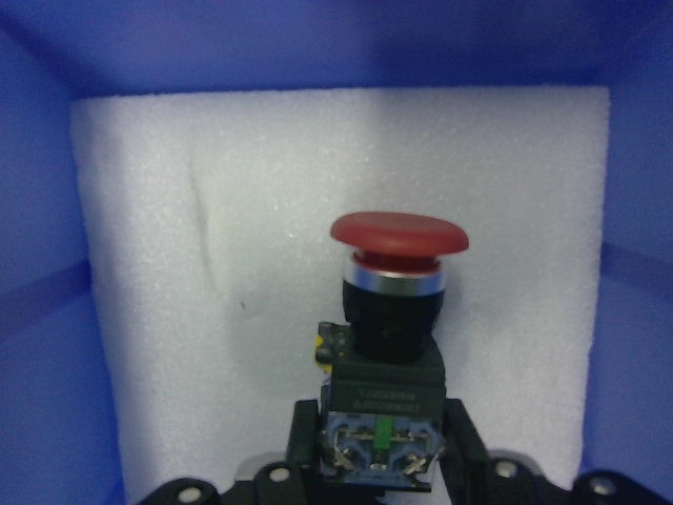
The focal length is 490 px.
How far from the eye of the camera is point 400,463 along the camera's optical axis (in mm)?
138

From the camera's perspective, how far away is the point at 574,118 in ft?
0.514

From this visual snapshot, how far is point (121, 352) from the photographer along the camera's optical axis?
16.5cm

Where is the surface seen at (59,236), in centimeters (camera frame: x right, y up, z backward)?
(-8.5, 0.6, -14.8)

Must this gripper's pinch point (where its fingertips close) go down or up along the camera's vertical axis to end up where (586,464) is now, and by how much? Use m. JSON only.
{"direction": "down", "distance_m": 0.019}

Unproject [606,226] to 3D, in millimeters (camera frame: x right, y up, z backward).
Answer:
(88, 9, -161)

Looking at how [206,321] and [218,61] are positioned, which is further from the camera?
[206,321]

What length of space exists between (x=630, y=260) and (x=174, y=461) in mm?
165

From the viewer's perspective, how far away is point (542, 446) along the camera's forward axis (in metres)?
0.177

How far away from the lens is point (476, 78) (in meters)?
0.152

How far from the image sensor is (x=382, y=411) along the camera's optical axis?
5.33 inches

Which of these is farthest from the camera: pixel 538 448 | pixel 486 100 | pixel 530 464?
pixel 538 448

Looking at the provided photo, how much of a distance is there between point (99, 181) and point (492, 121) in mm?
128

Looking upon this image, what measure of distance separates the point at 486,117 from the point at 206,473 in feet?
0.509

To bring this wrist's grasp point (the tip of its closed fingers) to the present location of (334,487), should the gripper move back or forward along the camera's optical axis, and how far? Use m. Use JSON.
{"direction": "back", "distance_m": 0.018}

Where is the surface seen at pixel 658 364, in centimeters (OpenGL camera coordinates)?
(9.1, -3.1, -13.8)

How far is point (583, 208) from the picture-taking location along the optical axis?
0.529 ft

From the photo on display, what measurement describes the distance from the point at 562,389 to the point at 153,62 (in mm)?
172

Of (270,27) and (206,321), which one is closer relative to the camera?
(270,27)

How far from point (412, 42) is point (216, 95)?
0.205ft

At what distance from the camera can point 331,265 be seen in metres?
0.162

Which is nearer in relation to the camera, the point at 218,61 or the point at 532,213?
the point at 218,61

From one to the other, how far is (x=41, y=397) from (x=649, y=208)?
0.182 m

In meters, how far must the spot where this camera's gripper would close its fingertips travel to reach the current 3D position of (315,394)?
0.024

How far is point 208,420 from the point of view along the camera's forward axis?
0.170 meters

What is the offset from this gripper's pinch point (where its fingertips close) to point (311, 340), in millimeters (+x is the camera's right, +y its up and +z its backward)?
(-22, 28, -6)

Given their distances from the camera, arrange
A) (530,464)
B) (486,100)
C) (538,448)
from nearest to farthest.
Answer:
(530,464)
(486,100)
(538,448)
